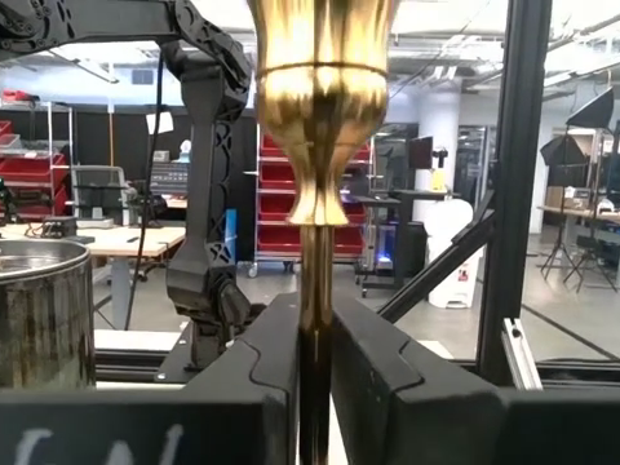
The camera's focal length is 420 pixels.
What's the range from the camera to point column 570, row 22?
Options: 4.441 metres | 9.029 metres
4.441 metres
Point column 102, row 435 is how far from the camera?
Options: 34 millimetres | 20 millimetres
34 millimetres
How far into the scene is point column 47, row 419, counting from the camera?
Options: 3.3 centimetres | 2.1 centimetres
3.3 centimetres
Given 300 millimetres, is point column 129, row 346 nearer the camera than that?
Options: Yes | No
No
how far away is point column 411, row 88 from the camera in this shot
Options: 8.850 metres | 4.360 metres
4.360 metres
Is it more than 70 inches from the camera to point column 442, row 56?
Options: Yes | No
Yes
